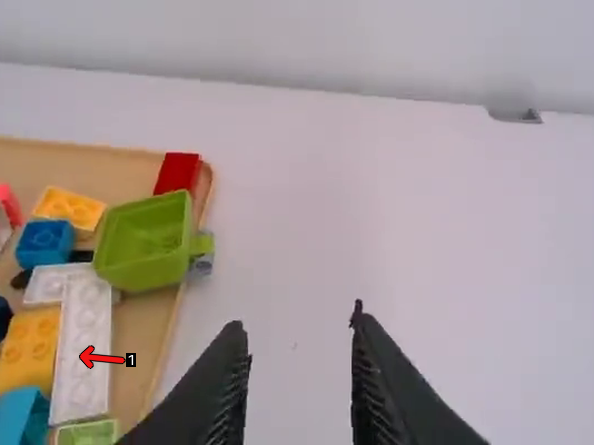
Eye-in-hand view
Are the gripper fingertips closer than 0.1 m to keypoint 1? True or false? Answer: false
